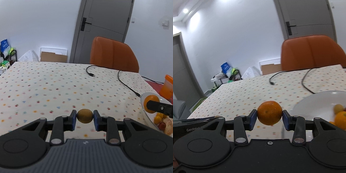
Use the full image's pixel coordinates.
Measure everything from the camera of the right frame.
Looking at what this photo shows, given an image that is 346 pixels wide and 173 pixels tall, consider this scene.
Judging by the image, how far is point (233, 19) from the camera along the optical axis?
1.50 m

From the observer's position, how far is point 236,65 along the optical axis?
77.09 inches

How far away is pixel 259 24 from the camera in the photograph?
56.55 inches

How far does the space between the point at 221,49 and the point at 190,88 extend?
144.3 centimetres

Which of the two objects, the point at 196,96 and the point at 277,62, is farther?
the point at 196,96

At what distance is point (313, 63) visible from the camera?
55.3 centimetres

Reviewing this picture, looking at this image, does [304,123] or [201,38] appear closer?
[304,123]

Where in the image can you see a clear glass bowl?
(313, 101)

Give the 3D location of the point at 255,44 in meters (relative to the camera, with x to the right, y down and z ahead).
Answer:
(-0.083, -0.735, 1.633)

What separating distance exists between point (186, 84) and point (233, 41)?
1747mm

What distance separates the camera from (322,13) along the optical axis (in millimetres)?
986

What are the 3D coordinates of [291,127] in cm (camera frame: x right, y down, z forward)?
(3.0, 4.0, 8.8)

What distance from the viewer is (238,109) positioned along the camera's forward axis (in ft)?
1.06

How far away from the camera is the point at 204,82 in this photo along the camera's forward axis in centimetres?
254.0

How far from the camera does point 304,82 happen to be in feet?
1.13

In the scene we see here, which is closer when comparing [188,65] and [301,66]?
[301,66]

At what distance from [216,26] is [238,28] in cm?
52.9

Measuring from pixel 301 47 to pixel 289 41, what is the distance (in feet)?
0.28
